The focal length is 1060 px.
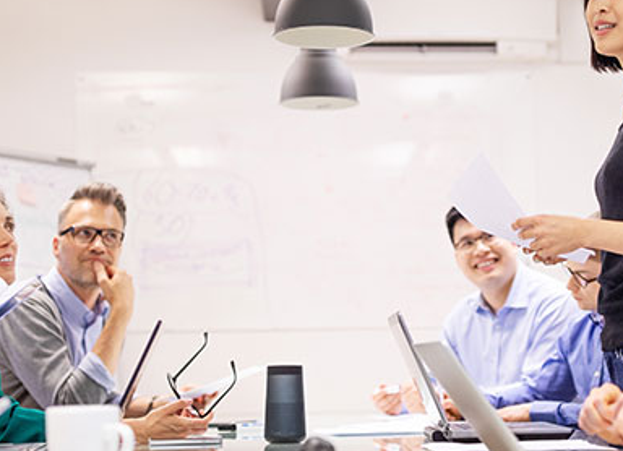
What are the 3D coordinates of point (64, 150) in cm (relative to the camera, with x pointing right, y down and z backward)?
(-124, -38, -533)

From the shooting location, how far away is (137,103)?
17.6ft

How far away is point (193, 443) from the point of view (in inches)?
79.5

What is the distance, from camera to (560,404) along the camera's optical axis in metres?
2.44

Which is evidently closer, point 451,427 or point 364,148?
point 451,427

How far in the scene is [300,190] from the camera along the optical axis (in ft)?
17.5

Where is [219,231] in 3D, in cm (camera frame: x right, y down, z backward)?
(-46, 3, -528)

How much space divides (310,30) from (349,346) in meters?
2.57

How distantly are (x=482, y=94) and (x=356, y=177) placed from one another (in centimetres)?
79

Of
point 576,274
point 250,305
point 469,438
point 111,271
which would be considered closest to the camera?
point 469,438

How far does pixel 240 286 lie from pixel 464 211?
323 cm

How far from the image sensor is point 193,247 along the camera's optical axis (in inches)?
207

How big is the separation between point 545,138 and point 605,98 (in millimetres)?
383

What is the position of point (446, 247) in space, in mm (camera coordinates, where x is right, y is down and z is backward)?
(681, 110, -5325)

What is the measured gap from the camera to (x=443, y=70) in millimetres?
5454

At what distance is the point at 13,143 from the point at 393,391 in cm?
293

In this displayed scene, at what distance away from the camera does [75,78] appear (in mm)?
5381

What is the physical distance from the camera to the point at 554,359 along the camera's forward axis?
10.4ft

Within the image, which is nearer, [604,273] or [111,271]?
[604,273]

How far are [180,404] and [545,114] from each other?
12.1ft

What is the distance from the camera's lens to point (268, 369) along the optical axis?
2092 mm

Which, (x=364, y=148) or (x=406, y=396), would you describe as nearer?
(x=406, y=396)

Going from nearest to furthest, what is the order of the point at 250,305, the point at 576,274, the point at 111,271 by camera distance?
1. the point at 576,274
2. the point at 111,271
3. the point at 250,305
